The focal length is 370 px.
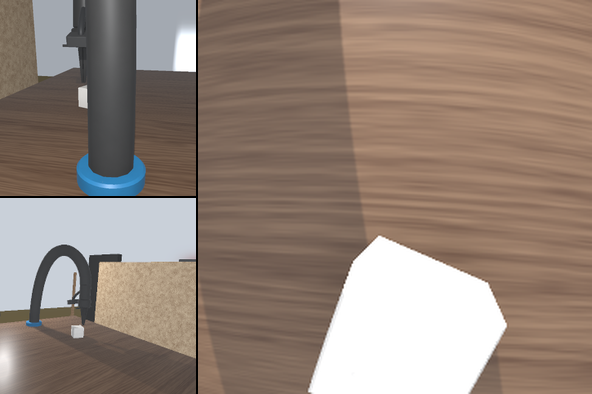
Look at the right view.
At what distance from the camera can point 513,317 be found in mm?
156

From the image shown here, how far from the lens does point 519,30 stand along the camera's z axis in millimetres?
149

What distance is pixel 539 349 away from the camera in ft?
0.508

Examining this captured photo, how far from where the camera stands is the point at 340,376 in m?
0.112

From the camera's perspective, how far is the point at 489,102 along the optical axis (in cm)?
15.3

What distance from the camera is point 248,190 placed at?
167 millimetres

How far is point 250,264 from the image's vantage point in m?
0.169

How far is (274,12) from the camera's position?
162mm
